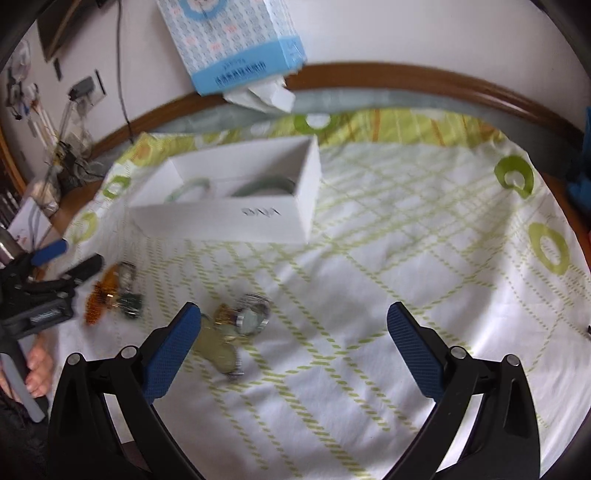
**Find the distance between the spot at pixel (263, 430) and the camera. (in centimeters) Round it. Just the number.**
9

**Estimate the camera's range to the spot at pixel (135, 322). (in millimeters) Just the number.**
148

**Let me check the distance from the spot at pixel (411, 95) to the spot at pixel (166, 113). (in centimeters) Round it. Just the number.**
43

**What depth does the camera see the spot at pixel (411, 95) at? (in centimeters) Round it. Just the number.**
25

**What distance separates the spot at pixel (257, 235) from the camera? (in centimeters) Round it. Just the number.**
17

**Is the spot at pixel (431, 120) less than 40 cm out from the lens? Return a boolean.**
true

